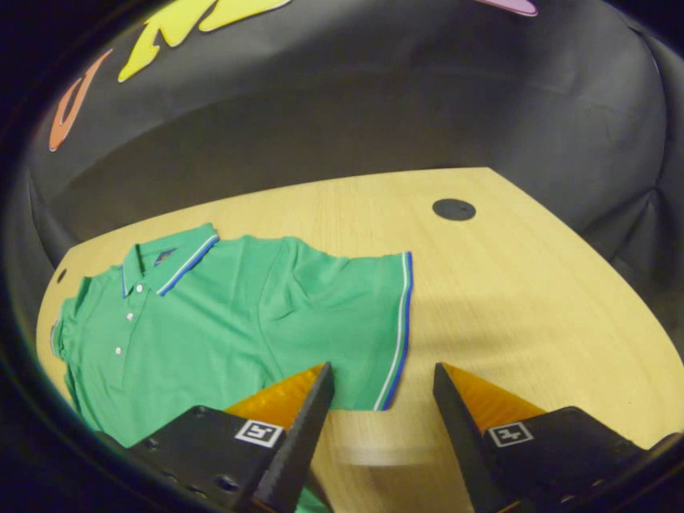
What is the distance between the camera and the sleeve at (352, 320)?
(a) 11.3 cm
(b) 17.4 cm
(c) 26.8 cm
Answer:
b
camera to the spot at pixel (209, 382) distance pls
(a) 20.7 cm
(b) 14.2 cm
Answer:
b
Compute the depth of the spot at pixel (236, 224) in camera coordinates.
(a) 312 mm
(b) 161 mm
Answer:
a
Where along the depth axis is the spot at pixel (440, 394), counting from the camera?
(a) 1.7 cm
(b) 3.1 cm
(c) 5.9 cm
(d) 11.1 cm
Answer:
d
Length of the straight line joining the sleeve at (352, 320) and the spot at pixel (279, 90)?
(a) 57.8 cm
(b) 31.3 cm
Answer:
b
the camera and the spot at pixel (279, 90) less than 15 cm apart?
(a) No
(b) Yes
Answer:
a
